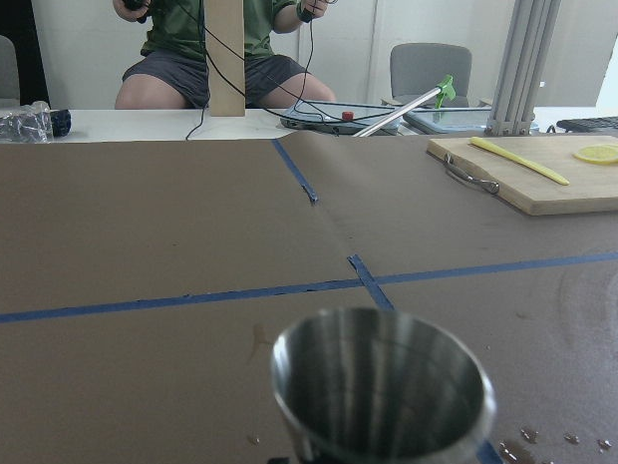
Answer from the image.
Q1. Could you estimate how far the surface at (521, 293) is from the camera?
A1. That's 34.9cm.

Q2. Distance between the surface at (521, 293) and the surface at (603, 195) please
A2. Estimated: 23.7cm.

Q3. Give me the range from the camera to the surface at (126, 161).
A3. Estimated at 57.6cm.

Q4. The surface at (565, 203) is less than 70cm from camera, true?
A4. Yes.

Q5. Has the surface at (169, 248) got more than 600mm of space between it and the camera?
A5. No.

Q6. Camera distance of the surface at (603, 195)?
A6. Approximately 50.2cm.

